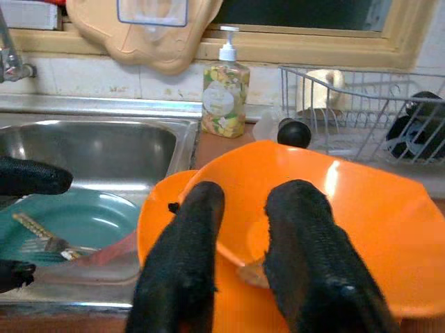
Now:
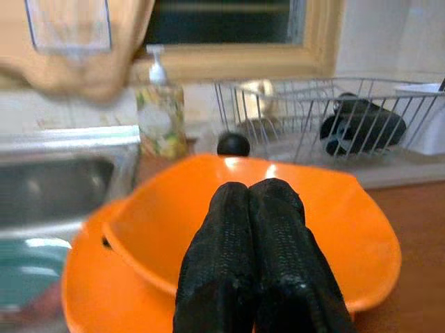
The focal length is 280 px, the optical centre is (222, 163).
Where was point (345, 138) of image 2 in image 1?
[416, 141]
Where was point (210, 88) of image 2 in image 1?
[276, 72]
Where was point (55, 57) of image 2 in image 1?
[133, 29]
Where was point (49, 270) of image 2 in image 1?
[114, 223]
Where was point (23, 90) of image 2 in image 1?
[101, 57]
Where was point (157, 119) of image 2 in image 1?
[221, 99]
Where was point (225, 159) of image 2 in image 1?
[288, 149]
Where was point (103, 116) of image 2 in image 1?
[169, 89]
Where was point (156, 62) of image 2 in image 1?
[227, 42]
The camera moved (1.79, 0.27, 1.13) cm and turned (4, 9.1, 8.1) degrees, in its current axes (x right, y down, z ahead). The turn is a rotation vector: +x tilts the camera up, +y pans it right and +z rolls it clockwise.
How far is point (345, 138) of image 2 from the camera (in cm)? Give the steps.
Match in image 1: (416, 141)
Lens distortion: small
Without the rotation = (416, 141) rotated by (-4, -9.1, -8.1) degrees = (352, 140)
Parallax in x = 352 − 345 = 7 px, too small to triangulate
Depth by eye ≈ 42.5 cm
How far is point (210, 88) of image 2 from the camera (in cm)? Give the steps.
Match in image 1: (276, 72)
Lens distortion: small
Without the rotation = (276, 72) rotated by (-4, -9.1, -8.1) degrees = (219, 91)
Parallax in x = 219 − 210 = 9 px, too small to triangulate
Depth by eye ≈ 60.7 cm
